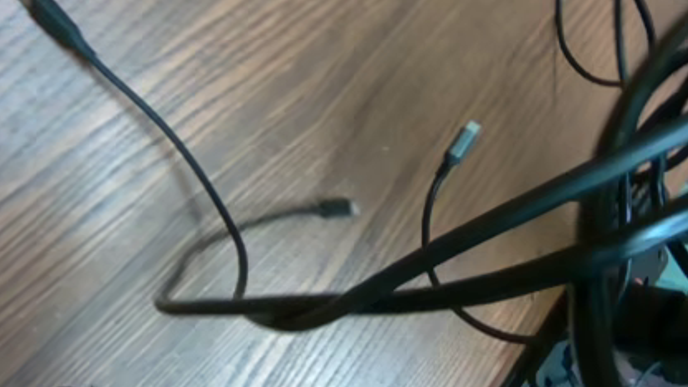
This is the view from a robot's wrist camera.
**Question:** Kindly provide the distance between the spot at [149, 313] and the spot at [157, 268]. In m, please.
**Answer:** 0.026 m or so.

**Question:** Kindly provide the distance between the spot at [108, 258] and the spot at [272, 20]. In m, please.
**Answer:** 0.173 m or so.

**Question:** Kindly provide the distance between the spot at [384, 12] and the spot at [539, 333]. In m, please.
**Answer:** 0.303 m or so.

**Question:** Give me the range from the camera to the spot at [272, 20]. In m, please.
**Answer:** That's 0.344 m.

**Question:** Tell me if the spot at [384, 12] is beyond 0.7 m from the camera.
**Answer:** no

**Question:** Give me the depth of the spot at [477, 167]. In m, please.
**Answer:** Approximately 0.431 m.

